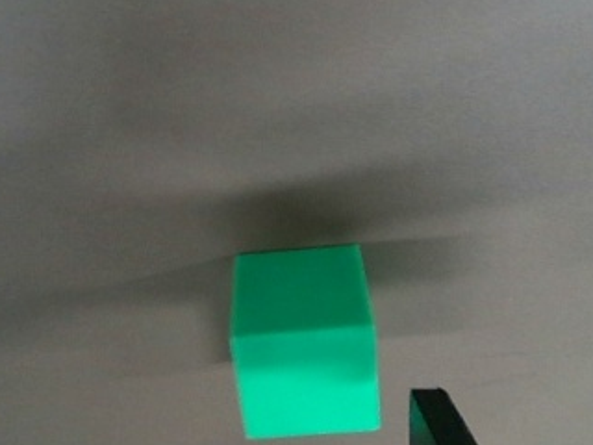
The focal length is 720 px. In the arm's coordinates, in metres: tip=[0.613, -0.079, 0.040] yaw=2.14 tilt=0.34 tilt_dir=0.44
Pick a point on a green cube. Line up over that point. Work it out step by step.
Green cube: pixel (302, 321)
Where the gripper would land: (216, 263)
Offset right in the image ≈ 0.025 m
Offset up in the image ≈ 0.003 m
Image right, in the arm's axes = (cos(yaw), sin(yaw)) = (cos(2.14), sin(2.14)) = (-0.539, 0.842)
Image up, in the arm's axes = (-sin(yaw), cos(yaw)) = (-0.842, -0.539)
Move = offset right * image right + offset up * image up = 0.025 * (-0.539, 0.842) + 0.003 * (-0.842, -0.539) = (-0.016, 0.019) m
Target = tip + move = (0.613, -0.079) + (-0.016, 0.019) = (0.597, -0.060) m
Length of the move = sqrt((-0.016)^2 + 0.019^2) = 0.025 m
Lined up before the move (within 0.02 m)? 0.025 >= 0.02, so no
